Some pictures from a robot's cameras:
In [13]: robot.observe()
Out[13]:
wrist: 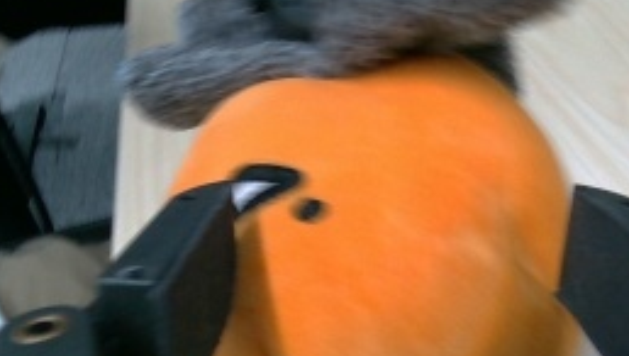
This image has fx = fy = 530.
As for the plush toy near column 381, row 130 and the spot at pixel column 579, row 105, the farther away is the spot at pixel column 579, row 105.
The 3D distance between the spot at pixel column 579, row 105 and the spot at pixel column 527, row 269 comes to 181 millimeters.
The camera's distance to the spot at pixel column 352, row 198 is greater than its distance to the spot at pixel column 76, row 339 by 60 millimeters.
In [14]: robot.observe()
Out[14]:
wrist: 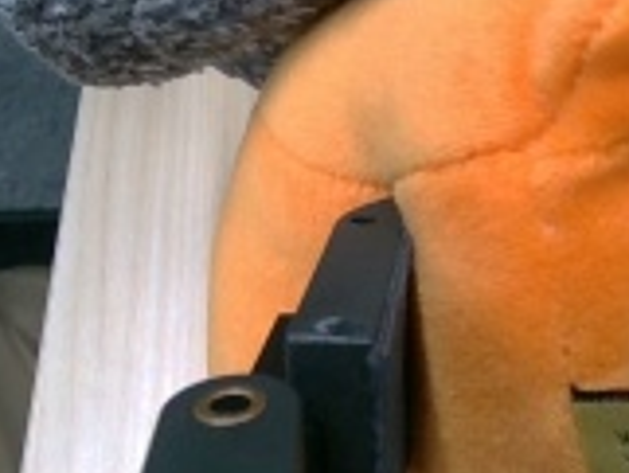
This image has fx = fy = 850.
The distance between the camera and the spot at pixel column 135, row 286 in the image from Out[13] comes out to 66 millimeters.
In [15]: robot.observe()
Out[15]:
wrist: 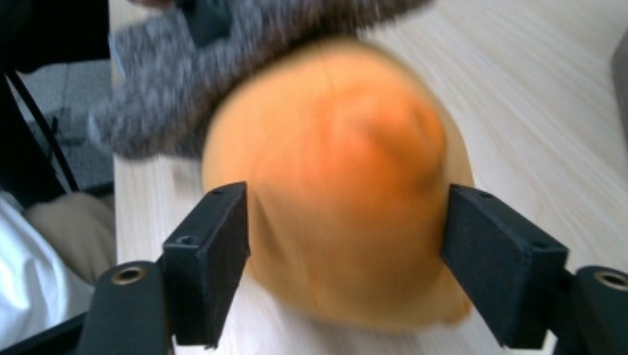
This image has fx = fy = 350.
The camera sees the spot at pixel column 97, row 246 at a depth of 298 millimeters.
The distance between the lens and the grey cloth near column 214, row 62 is 126 millimeters.
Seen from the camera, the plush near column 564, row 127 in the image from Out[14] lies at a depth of 72 millimeters.
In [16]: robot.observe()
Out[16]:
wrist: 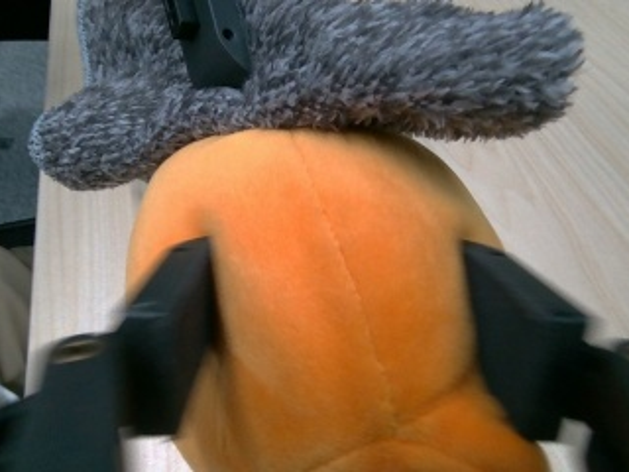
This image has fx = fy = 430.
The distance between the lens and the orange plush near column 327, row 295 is 76 millimeters.
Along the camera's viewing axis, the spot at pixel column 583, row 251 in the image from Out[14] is 75 millimeters out.
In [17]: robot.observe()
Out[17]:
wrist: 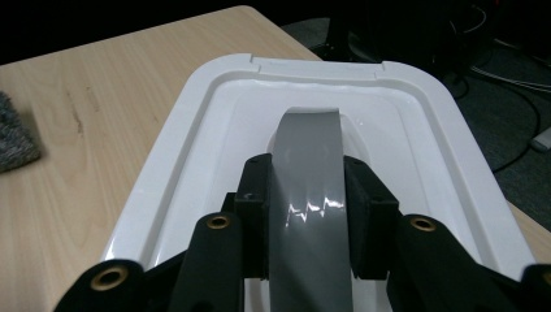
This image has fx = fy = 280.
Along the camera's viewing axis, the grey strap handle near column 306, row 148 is 98 millimeters out.
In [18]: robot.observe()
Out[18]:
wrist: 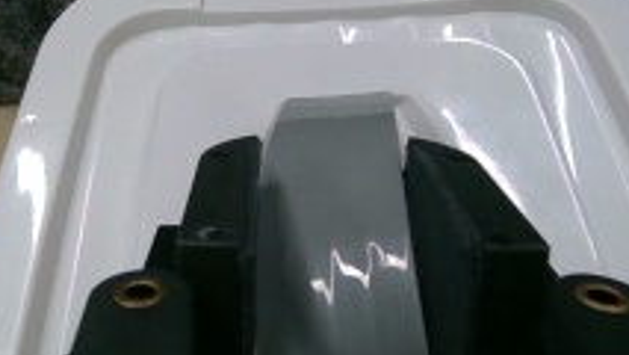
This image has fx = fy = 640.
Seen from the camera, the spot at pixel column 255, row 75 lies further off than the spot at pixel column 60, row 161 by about 24 millimeters.
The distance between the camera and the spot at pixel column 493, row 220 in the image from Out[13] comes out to 115 millimeters.
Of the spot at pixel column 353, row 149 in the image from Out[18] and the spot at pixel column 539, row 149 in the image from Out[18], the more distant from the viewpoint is the spot at pixel column 539, row 149 in the image from Out[18].
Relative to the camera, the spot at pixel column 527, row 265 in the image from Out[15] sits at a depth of 66 millimeters.
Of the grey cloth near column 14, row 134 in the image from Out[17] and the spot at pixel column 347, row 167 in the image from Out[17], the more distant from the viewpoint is the grey cloth near column 14, row 134 in the image from Out[17].
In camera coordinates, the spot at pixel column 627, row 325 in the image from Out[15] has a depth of 52 millimeters.
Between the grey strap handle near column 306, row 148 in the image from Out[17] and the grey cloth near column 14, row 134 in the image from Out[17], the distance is 337 millimeters.
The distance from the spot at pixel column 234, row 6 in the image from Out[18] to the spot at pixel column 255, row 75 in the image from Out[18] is 22 millimeters.
